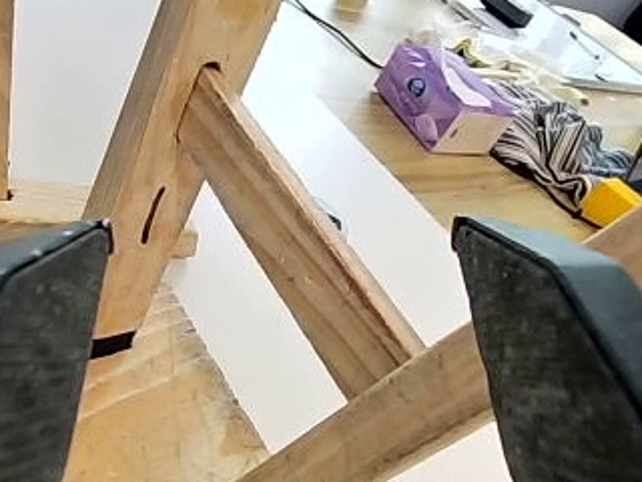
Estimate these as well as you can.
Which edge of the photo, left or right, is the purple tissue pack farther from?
left
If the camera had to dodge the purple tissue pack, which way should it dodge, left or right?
left
